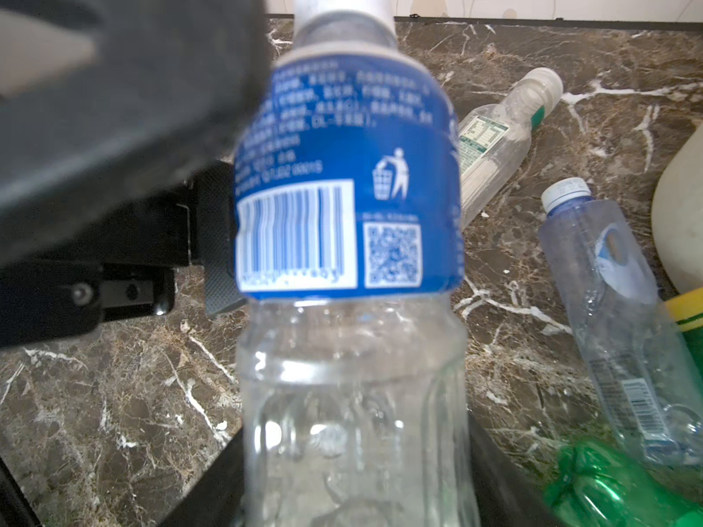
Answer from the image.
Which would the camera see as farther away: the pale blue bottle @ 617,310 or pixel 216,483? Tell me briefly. Farther: the pale blue bottle @ 617,310
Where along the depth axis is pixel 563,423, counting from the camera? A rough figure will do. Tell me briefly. 21 centimeters, roughly.
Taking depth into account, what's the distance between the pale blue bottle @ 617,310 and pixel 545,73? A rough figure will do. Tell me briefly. Around 21 centimeters.
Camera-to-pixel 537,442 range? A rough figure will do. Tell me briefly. Somewhere near 21 centimeters.
